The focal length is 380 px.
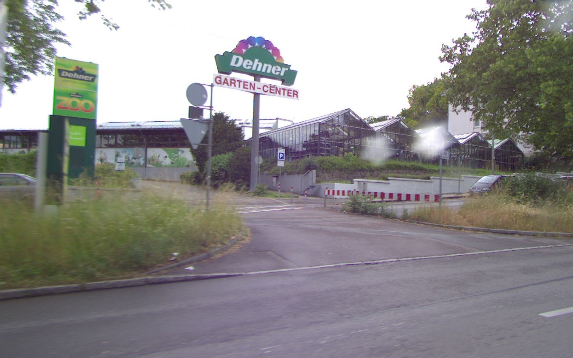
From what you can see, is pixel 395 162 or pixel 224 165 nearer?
pixel 224 165

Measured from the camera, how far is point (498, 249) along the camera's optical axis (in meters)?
8.75

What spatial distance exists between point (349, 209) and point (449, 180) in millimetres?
19239

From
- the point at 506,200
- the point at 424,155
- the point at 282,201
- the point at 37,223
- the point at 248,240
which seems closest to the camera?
the point at 37,223

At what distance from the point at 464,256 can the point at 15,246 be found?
8.19 metres

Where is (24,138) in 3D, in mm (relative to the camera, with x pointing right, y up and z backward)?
(-39024, 5789, -59260)

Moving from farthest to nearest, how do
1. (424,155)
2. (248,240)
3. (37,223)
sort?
1. (424,155)
2. (248,240)
3. (37,223)

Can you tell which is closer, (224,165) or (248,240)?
(248,240)

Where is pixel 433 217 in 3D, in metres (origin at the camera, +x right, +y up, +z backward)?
(5.18, -1.31, -13.29)

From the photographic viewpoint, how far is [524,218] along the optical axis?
1209cm

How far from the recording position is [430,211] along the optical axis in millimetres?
13718

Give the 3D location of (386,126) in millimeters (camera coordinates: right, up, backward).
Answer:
(9849, 4931, -37392)

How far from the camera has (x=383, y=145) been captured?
35.2 m

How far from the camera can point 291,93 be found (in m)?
29.7

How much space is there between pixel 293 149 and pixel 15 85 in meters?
29.3

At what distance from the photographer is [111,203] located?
6.96m

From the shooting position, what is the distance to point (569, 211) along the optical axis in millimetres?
11784

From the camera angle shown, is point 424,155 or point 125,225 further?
point 424,155

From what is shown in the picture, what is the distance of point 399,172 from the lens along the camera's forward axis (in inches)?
1177

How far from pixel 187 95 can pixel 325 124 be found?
28.0 meters

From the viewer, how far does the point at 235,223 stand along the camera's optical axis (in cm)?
965

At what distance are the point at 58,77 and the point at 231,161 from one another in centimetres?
1269

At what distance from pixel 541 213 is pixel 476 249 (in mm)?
5185
